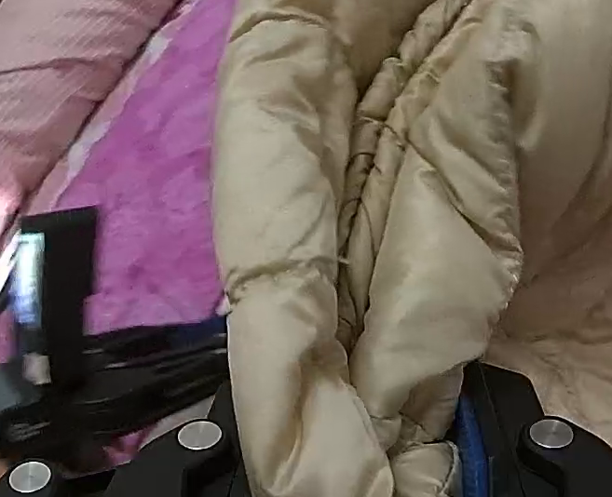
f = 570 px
Which is closer to the camera if you compare the pink bolster and point (307, 490)?
point (307, 490)
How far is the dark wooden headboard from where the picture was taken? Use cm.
Dark wooden headboard not found
Could you tell me how far apart point (294, 415) and point (116, 407) really are? Use cm.
17
